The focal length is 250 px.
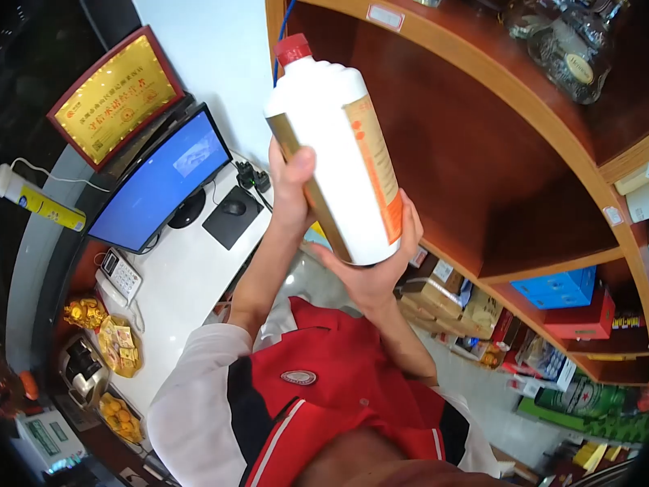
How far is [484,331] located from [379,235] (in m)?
1.027

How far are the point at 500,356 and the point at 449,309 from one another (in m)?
0.933

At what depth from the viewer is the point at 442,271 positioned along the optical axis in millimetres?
922

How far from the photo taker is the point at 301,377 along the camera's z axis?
0.933ft

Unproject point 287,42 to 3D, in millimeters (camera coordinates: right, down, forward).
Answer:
(-32, -166, 156)

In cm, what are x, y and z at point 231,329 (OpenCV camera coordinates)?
(-12.7, 11.9, 31.0)

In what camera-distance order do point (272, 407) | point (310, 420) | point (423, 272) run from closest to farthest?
point (310, 420) < point (272, 407) < point (423, 272)

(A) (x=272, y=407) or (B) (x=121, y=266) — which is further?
(B) (x=121, y=266)

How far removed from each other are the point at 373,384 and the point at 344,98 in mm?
333

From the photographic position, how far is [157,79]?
49.4 centimetres

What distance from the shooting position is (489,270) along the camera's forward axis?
0.590 metres

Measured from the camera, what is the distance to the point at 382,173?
0.208m

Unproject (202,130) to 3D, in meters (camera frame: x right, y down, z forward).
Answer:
(-0.351, -0.316, 0.598)

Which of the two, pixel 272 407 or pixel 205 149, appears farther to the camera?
pixel 205 149

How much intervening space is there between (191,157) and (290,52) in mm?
617

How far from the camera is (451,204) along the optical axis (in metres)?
0.632

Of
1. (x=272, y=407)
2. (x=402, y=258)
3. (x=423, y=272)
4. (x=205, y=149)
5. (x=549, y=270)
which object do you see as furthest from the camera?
(x=423, y=272)

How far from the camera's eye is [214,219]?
81.8 cm

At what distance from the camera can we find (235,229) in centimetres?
82.2

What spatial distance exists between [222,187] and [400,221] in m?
0.777

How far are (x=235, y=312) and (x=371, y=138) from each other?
0.338 metres

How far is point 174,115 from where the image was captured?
0.638 m
